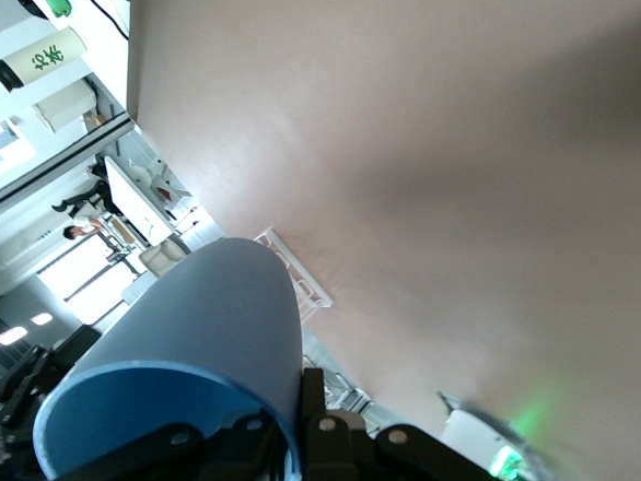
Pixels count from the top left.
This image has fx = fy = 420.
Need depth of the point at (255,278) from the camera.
about 0.159 meters
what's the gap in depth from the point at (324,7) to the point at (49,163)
about 0.709 meters
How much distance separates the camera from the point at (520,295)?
about 0.470 meters
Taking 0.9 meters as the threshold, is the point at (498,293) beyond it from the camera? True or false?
false
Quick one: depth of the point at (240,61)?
about 0.570 meters
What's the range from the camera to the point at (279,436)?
about 0.124 meters
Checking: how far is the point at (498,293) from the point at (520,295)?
about 0.033 meters
